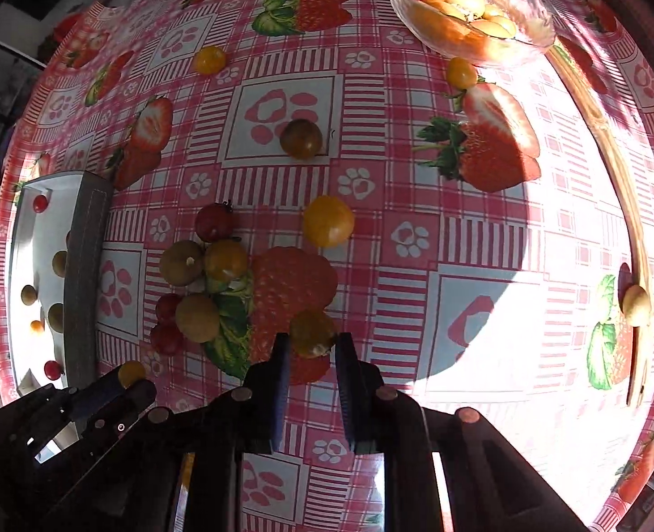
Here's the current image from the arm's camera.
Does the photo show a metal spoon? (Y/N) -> N
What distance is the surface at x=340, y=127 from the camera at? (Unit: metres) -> 0.142
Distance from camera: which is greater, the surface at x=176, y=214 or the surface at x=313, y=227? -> surface at x=176, y=214
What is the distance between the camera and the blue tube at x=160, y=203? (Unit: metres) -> Not in the image
